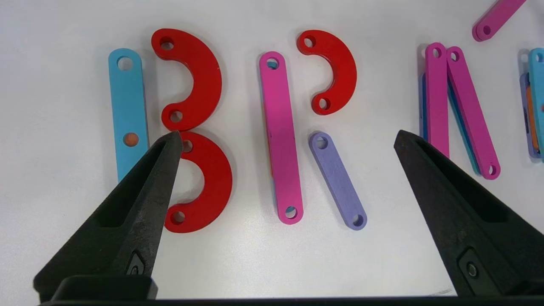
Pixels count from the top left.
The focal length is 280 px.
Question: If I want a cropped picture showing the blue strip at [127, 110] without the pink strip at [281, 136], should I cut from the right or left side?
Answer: Right.

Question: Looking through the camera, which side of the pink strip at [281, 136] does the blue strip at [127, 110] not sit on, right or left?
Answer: Right.

